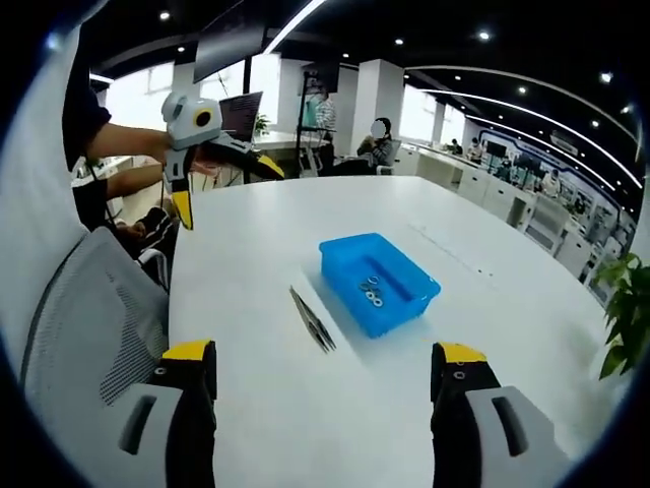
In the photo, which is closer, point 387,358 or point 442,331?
point 387,358

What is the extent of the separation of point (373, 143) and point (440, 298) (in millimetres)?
2175

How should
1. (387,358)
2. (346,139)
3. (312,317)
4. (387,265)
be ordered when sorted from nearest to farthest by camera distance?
(387,358) → (312,317) → (387,265) → (346,139)

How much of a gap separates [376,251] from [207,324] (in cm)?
30.7

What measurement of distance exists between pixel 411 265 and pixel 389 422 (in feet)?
0.759

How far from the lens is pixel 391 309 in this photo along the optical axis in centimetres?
30.1

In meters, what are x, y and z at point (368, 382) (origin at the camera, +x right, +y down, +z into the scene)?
(0.048, 0.152, 0.206)

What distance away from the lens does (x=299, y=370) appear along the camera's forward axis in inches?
8.44

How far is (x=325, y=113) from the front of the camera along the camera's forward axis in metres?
1.735

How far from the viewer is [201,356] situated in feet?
0.277

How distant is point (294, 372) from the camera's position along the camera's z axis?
211 mm

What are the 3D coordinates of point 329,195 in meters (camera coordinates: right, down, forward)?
(0.012, -0.170, 0.679)

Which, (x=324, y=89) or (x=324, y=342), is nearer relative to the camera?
(x=324, y=342)

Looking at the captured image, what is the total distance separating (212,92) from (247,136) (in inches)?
148.35

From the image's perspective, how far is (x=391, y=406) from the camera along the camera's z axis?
18.0 centimetres

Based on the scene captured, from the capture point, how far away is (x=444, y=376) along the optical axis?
0.072 meters

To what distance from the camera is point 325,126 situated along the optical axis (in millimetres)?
1782

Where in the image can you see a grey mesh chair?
[96, 325]
